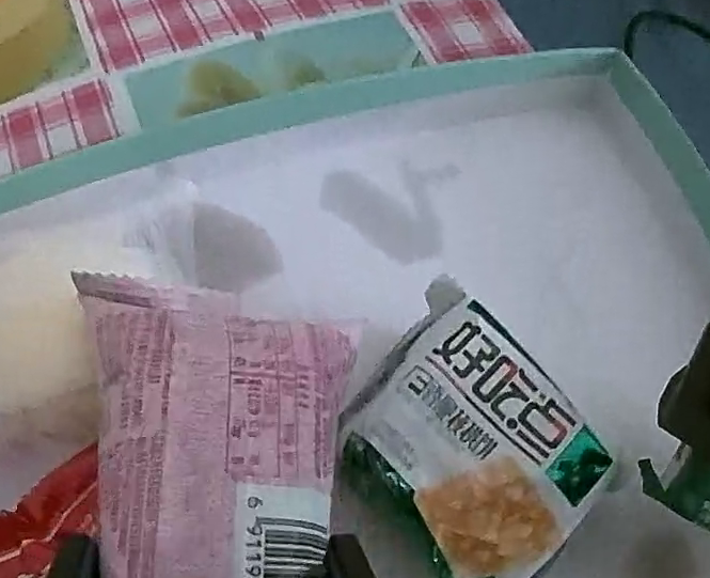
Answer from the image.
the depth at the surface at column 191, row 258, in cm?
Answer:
19 cm.
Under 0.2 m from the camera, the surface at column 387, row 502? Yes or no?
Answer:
Yes.
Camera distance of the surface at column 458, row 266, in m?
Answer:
0.20 m.
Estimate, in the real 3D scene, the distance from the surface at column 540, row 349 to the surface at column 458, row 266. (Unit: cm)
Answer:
4 cm.
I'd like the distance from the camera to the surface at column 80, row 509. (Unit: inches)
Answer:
5 in.
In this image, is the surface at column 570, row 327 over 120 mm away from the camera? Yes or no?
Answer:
Yes.
